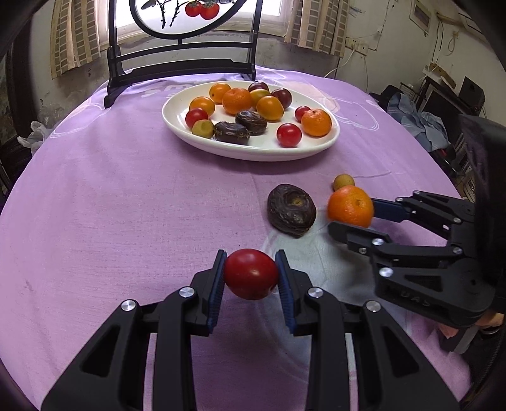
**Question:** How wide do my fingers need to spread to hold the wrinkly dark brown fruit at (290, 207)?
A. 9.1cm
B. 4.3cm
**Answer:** B. 4.3cm

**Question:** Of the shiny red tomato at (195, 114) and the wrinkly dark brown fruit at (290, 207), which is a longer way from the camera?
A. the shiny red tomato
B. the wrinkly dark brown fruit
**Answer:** A. the shiny red tomato

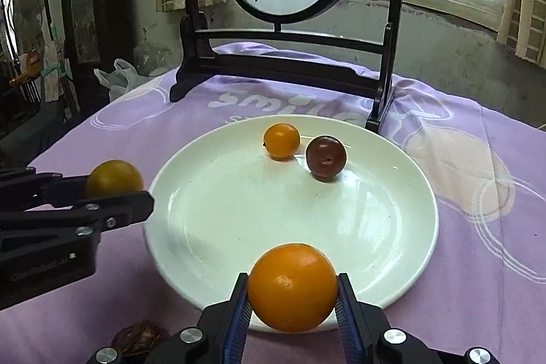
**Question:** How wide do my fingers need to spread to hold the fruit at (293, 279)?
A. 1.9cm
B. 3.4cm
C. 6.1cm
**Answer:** B. 3.4cm

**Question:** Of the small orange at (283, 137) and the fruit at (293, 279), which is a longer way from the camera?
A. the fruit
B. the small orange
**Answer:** B. the small orange

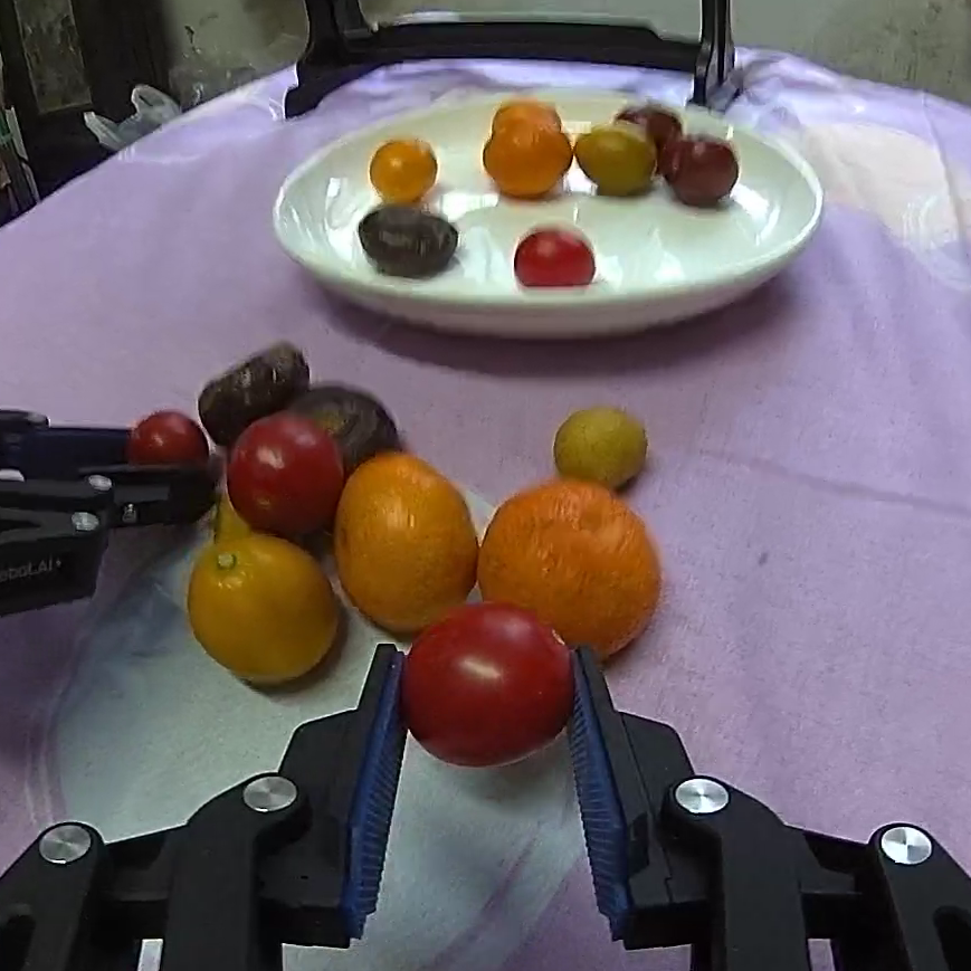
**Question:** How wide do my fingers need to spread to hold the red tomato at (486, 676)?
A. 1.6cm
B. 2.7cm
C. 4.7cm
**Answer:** B. 2.7cm

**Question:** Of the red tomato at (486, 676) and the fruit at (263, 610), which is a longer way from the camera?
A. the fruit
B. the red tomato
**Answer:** A. the fruit

